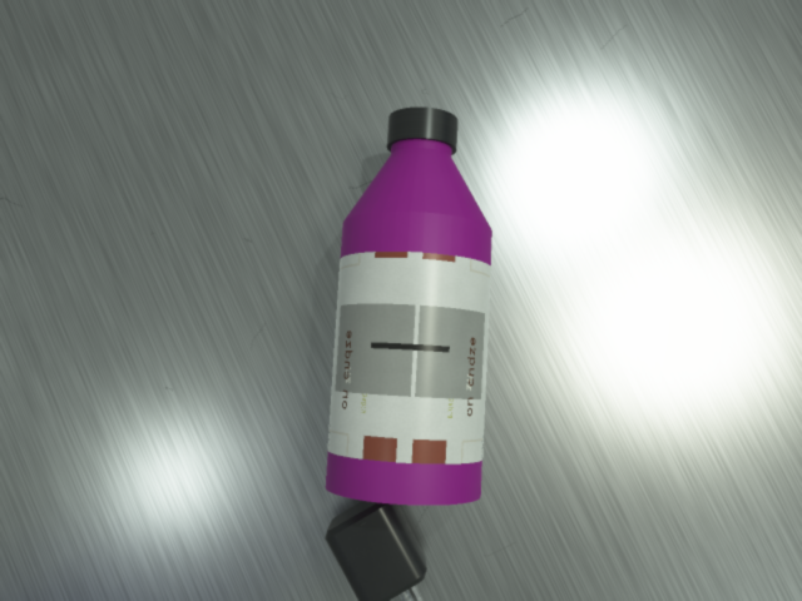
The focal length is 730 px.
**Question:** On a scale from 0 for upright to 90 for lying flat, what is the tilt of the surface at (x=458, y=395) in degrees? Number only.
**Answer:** 54

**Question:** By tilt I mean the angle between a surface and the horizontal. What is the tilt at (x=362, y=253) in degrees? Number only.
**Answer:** 42

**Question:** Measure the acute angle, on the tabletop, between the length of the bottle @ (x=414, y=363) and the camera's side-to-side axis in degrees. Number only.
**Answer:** 87

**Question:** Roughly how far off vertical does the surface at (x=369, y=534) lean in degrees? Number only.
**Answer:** 90

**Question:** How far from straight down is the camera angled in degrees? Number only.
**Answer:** 6

